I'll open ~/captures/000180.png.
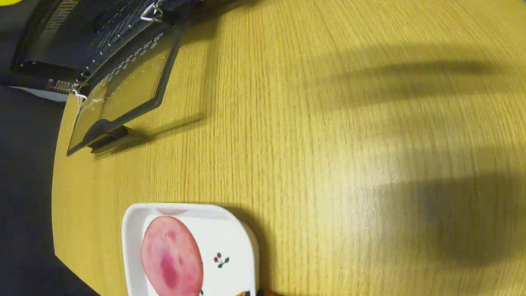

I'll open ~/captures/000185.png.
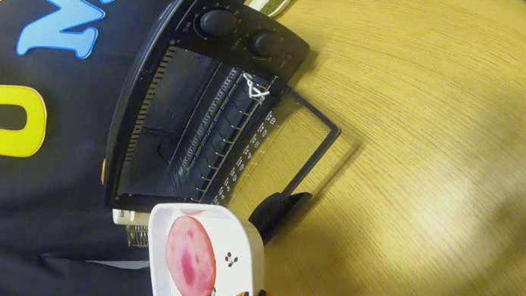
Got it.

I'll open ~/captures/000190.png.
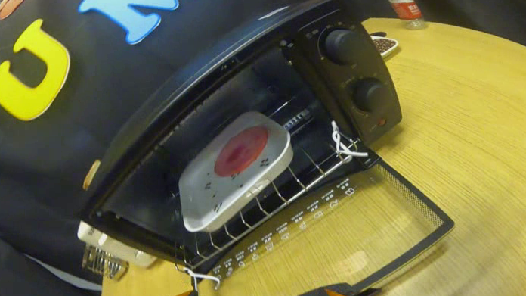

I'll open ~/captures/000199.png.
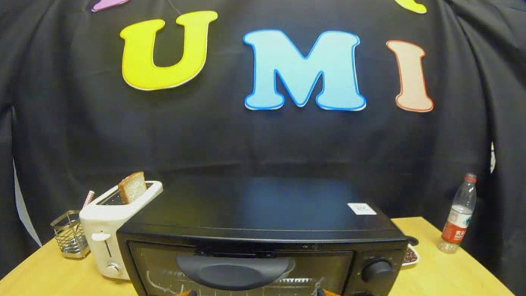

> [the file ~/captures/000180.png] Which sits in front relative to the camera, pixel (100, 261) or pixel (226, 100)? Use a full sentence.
Of pixel (226, 100) and pixel (100, 261), the one nearer the lens is pixel (226, 100).
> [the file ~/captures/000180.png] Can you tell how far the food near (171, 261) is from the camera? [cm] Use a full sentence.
By my estimate, the food near (171, 261) is 16.9 cm from the camera.
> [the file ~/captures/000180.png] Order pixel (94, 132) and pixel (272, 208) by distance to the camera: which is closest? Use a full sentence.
Of the two, pixel (94, 132) and pixel (272, 208), the one nearest the camera is pixel (272, 208).
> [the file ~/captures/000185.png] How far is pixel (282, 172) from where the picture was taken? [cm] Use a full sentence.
The camera sees pixel (282, 172) at a depth of 30.9 cm.
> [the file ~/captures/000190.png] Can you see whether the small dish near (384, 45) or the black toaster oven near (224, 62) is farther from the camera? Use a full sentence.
Out of the small dish near (384, 45) and the black toaster oven near (224, 62), the one further from the camera is the small dish.
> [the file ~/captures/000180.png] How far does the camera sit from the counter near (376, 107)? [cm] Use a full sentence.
The range from the camera to the counter near (376, 107) is 13.0 cm.
